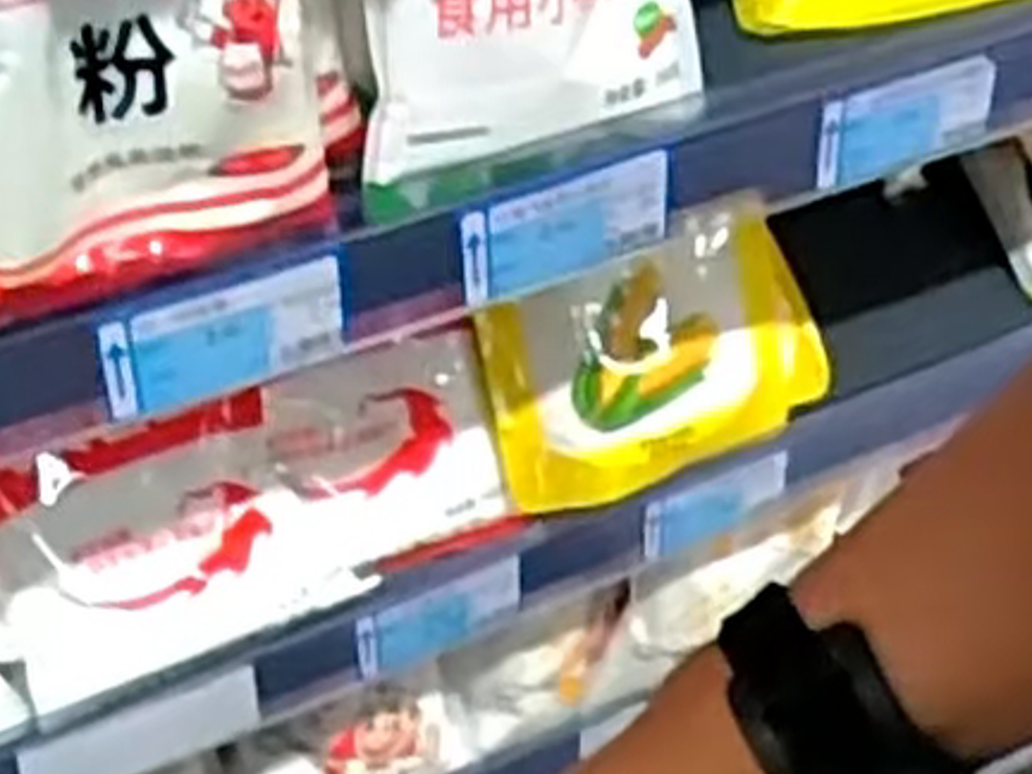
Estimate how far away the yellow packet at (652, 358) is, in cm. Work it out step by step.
Endpoints: (495, 447), (806, 302)
Actual size ≈ 15.6 cm
Size in pixels = sqrt((806 - 495)^2 + (447 - 302)^2) = 343 px
Focal length ≈ 1660 px
Depth = focal length * actual size / size in pixels = 1660 * 15.6 / 343 = 75.5 cm
